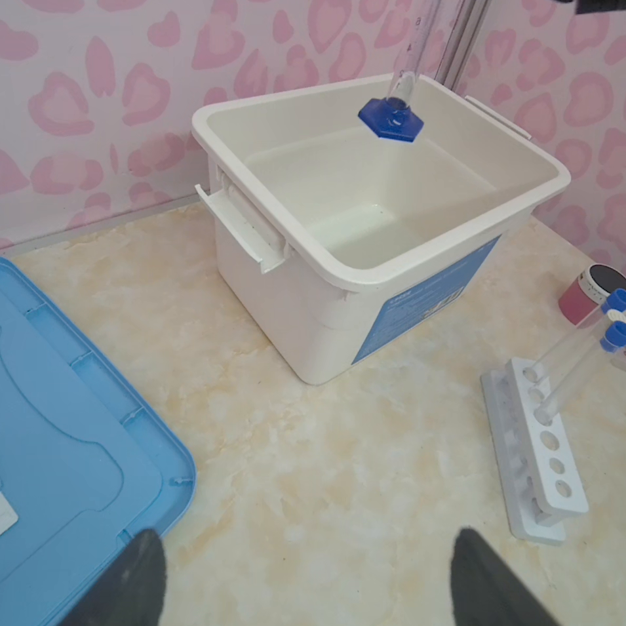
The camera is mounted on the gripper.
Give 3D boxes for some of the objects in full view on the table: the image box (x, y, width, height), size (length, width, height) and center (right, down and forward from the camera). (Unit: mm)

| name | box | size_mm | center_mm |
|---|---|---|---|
| white test tube rack | [481, 358, 108, 187] | [148, 46, 50] | [199, 114, 419] |

